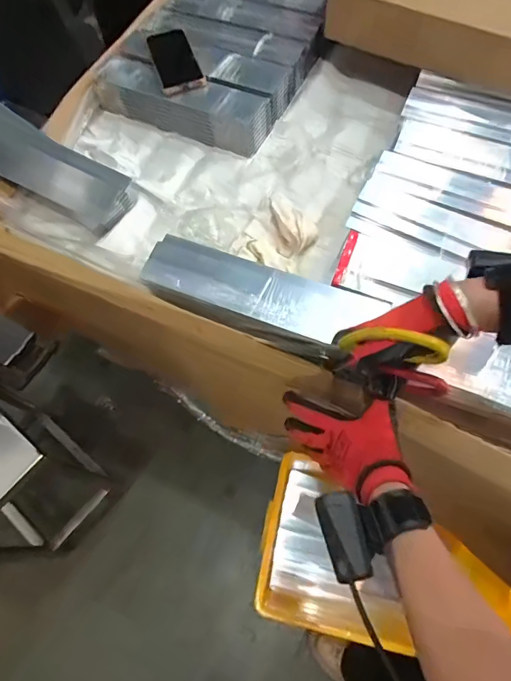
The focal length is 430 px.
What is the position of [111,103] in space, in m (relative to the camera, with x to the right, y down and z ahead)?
(-0.270, -0.444, 0.802)

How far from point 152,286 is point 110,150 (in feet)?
1.098

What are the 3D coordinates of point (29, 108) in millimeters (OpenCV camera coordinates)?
(-697, -717, 1319)

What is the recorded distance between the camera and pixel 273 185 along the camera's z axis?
733 mm

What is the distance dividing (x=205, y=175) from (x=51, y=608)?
116.4cm

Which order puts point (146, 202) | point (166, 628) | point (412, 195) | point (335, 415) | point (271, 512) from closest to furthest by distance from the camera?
point (335, 415) < point (412, 195) < point (146, 202) < point (271, 512) < point (166, 628)

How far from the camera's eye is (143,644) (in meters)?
1.173

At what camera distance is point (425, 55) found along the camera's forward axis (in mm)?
715

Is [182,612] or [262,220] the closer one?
[262,220]

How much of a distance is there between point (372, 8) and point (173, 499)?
3.637 feet

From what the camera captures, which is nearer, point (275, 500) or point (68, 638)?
point (275, 500)

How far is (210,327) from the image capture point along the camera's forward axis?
54.4 cm

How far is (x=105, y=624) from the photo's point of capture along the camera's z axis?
3.818 feet

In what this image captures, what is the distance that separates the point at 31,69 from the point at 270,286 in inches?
46.25

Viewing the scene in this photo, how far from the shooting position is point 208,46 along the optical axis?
0.769 metres

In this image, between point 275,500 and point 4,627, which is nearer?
point 275,500

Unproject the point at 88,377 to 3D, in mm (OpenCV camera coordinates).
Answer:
(-456, 103, 1169)

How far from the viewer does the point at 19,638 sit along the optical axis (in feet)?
3.446

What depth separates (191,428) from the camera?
1175 mm

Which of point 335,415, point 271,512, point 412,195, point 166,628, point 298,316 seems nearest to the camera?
point 335,415

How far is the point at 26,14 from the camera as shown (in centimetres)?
113.9

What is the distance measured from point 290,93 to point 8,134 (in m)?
0.474

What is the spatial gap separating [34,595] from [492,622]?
1.158 m
